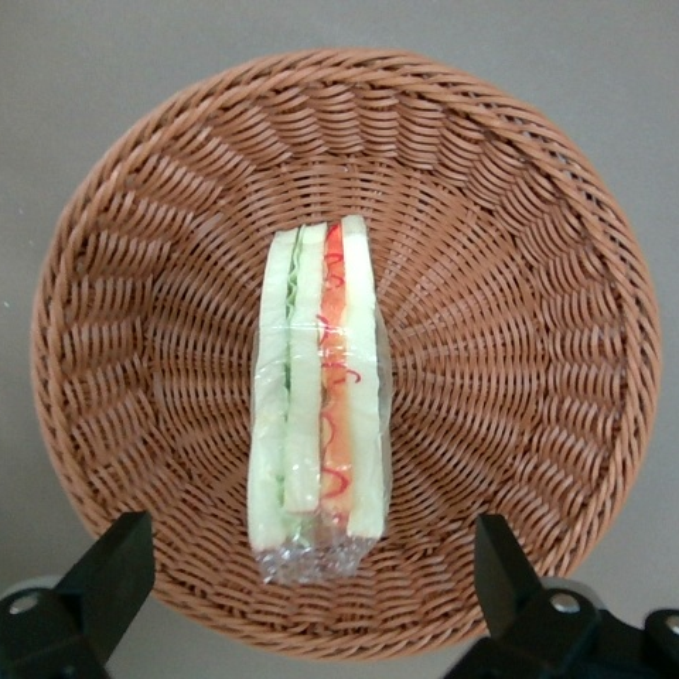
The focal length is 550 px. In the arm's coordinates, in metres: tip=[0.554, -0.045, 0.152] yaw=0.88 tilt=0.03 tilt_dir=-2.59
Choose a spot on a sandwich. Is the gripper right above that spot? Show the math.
Sandwich: pixel (321, 389)
Spot straight below the gripper: (326, 483)
Offset right in the picture ≈ -0.004 m
Offset up in the picture ≈ 0.028 m
Picture right, in the arm's axes = (cos(yaw), sin(yaw)) = (cos(0.88), sin(0.88)) = (0.637, 0.771)
Picture up, in the arm's axes = (-sin(yaw), cos(yaw)) = (-0.771, 0.637)
Move = offset right × picture right + offset up × picture up = -0.004 × (0.637, 0.771) + 0.028 × (-0.771, 0.637) = (-0.024, 0.015) m
Goal = tip + move = (0.554, -0.045) + (-0.024, 0.015) = (0.530, -0.030) m
Distance to move = √((-0.024)² + 0.015²) = 0.028 m
Lined up (within 0.02 m)? 0.028 ≥ 0.02, so no
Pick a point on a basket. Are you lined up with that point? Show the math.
Basket: pixel (524, 352)
Spot straight below the gripper: (326, 483)
Offset right in the picture ≈ 0.096 m
Offset up in the picture ≈ 0.028 m
Picture right, in the arm's axes = (cos(yaw), sin(yaw)) = (cos(0.88), sin(0.88)) = (0.637, 0.771)
Picture up, in the arm's axes = (-sin(yaw), cos(yaw)) = (-0.771, 0.637)
Move = offset right × picture right + offset up × picture up = 0.096 × (0.637, 0.771) + 0.028 × (-0.771, 0.637) = (0.040, 0.092) m
Goal = tip + move = (0.554, -0.045) + (0.040, 0.092) = (0.594, 0.047) m
Distance to move = √(0.040² + 0.092²) = 0.100 m
Lined up (within 0.02 m)? 0.100 ≥ 0.02, so no
